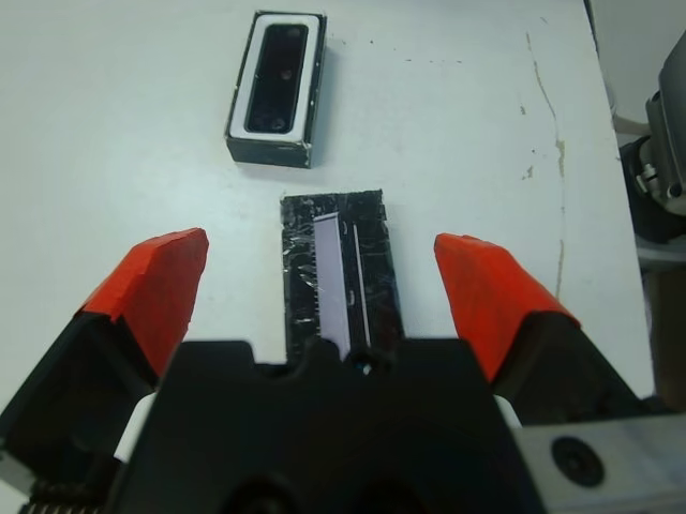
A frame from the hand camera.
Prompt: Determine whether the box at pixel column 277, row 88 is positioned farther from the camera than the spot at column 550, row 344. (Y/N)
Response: Y

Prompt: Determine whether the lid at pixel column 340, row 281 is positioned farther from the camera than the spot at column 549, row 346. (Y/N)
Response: Y

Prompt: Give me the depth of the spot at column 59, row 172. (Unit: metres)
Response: 0.196 metres

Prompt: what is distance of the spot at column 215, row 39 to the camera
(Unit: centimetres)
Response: 23.3 centimetres

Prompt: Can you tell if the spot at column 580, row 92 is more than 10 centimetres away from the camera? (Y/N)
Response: Y

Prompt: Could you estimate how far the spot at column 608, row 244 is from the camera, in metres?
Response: 0.187 metres

